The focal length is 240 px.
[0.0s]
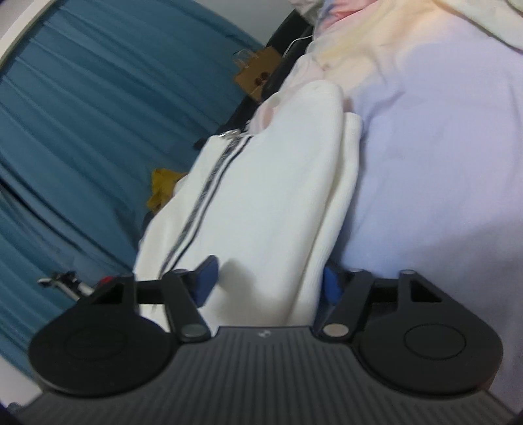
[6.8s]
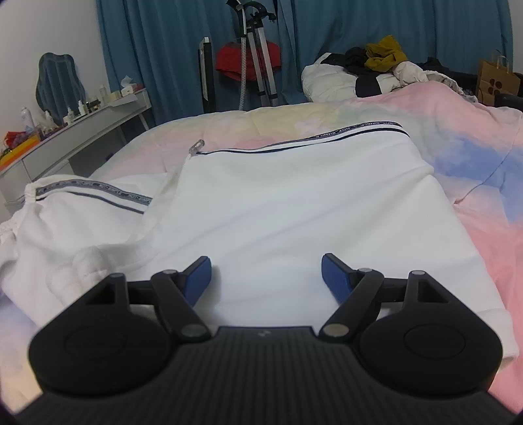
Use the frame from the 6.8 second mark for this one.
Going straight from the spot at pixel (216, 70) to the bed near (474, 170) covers 1.533 m.
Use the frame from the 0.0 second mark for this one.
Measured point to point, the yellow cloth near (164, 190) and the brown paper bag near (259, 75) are 0.826 m apart.
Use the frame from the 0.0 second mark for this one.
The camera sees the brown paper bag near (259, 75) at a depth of 1.255 m.
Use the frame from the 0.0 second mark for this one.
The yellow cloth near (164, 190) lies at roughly 0.984 m from the camera.
